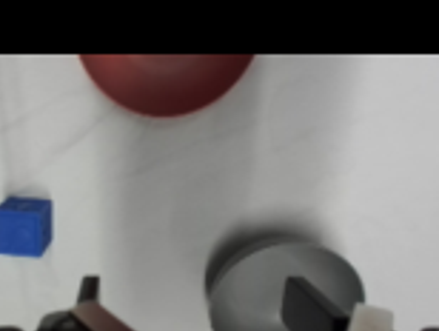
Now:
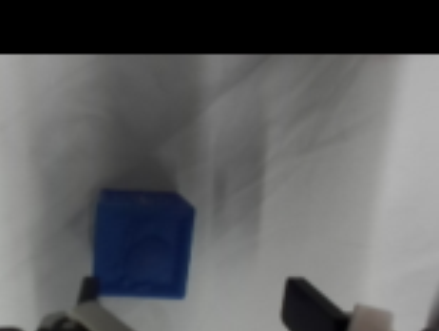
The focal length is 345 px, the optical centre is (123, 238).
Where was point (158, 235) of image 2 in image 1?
[24, 225]
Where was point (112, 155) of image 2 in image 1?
[13, 179]
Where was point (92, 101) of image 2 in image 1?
out of view
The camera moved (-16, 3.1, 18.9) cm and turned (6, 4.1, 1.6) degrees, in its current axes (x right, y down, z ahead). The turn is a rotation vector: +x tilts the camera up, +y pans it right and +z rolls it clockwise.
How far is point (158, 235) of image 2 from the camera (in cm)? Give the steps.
Same point in image 1: (24, 225)
Lens distortion: small
Without the rotation = (24, 225) rotated by (-6, -4.1, -1.6) degrees = (-3, 264)
Disparity in x = -3 - 158 = -161 px
Pixels from centre = -3 - 123 = -126 px
Depth = (focal length * move right - pixels from centre * move ahead) / disparity = (345 * (-16) - (-126) * 18.9) / (-161) = (-5520 - (-2381.4)) / (-161) = -3138.6 / (-161) = 19.5 cm
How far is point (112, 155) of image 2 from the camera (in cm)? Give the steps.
Same point in image 1: (13, 179)
Lens distortion: small
Without the rotation = (13, 179) rotated by (-6, -4.1, -1.6) degrees = (-15, 218)
Disparity in x = -15 - 112 = -127 px
Pixels from centre = -15 - 123 = -138 px
Depth = (focal length * move right - pixels from centre * move ahead) / disparity = (345 * (-16) - (-138) * 18.9) / (-127) = (-5520 - (-2608.2)) / (-127) = -2911.8 / (-127) = 22.9 cm
